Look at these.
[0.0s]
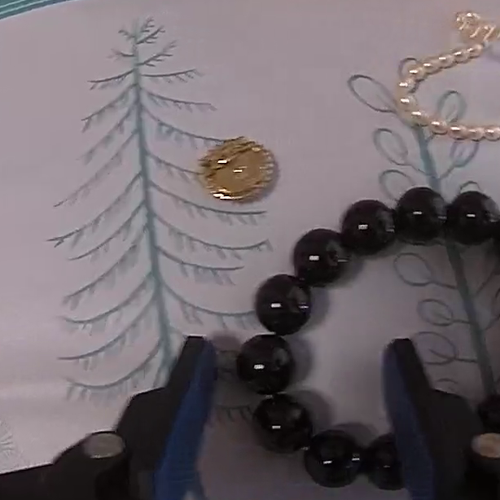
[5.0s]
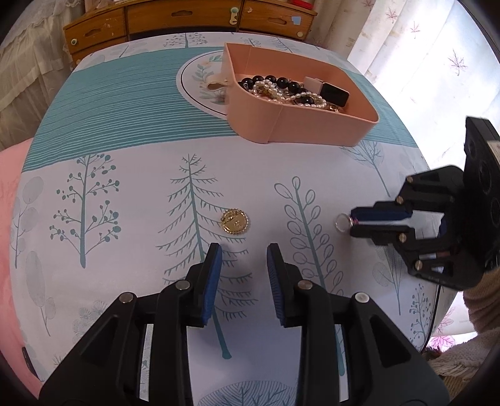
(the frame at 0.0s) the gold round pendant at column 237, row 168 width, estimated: 0.022 meters.
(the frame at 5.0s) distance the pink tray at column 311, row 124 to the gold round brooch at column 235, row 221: 0.112 meters.
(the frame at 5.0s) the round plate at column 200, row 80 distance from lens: 0.208 meters.
